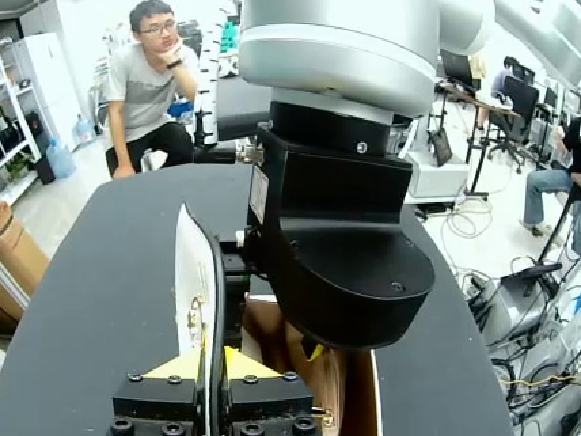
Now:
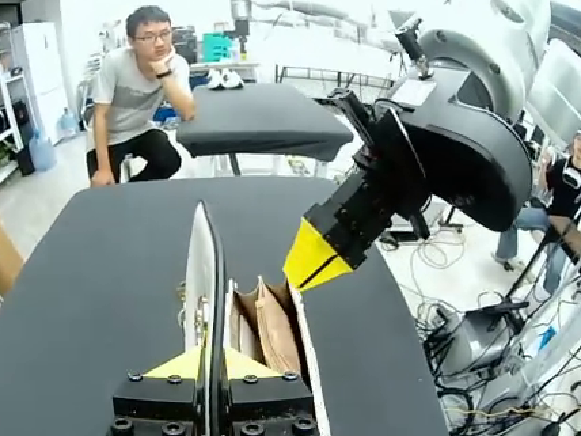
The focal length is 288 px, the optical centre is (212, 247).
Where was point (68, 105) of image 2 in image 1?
[81, 111]
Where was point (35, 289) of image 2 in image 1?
[63, 283]
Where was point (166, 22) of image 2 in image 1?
[169, 13]
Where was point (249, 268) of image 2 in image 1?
hidden
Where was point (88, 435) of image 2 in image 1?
hidden
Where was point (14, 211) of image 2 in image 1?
[38, 219]
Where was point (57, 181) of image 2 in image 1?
[78, 185]
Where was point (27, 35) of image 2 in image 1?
[31, 48]
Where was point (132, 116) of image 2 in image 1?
[147, 110]
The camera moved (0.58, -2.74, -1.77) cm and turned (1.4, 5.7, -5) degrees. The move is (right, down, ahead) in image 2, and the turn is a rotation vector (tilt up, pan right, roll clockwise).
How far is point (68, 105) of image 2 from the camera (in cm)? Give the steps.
Same point in image 1: (81, 111)
Lens distortion: too large to triangulate
Depth: about 396.4 cm
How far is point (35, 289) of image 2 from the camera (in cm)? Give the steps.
Same point in image 1: (63, 283)
Lens distortion: too large to triangulate
Depth: about 44.9 cm
